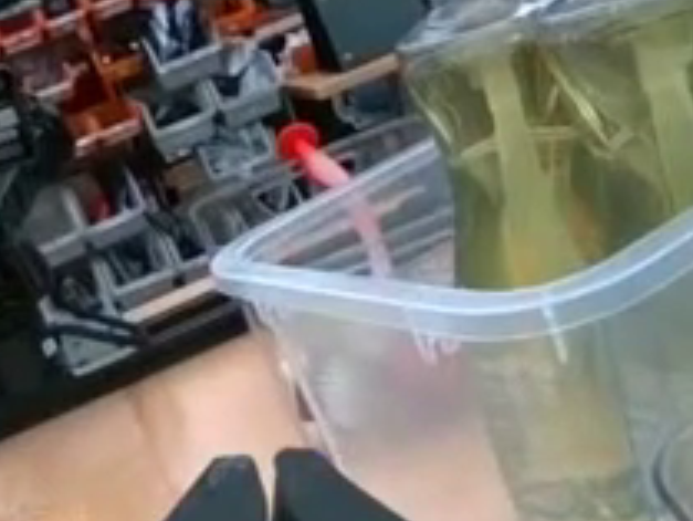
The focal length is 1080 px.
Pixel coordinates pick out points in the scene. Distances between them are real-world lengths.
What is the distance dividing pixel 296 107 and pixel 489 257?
2.266m

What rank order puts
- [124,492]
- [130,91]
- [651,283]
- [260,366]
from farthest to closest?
[130,91], [260,366], [124,492], [651,283]

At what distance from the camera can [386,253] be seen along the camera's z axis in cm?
43.9

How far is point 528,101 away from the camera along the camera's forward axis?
0.370 m

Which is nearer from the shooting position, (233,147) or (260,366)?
(260,366)

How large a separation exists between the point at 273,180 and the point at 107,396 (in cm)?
172.4

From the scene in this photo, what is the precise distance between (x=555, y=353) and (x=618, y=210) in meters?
0.086

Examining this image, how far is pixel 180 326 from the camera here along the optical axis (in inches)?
31.00

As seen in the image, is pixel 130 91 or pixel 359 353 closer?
pixel 359 353

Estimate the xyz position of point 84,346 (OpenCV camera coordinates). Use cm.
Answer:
(-19.5, 6.4, 77.1)

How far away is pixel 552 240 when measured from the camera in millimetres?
382

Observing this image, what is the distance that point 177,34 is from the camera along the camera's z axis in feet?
7.691

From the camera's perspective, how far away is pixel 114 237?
2359 millimetres

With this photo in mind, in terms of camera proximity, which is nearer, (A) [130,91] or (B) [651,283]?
(B) [651,283]

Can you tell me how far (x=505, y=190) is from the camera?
1.261ft

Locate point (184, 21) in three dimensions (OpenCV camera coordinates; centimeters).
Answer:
(-36.3, -52.5, 235.1)

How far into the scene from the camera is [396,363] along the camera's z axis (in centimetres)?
33.9

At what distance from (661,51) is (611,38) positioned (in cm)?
1.5

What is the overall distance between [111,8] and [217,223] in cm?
53.7

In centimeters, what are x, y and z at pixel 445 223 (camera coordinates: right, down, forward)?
(3.8, -1.5, 45.5)

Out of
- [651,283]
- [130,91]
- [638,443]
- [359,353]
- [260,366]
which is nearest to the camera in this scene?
[651,283]

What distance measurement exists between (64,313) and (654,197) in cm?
53.4

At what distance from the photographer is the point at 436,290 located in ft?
0.958
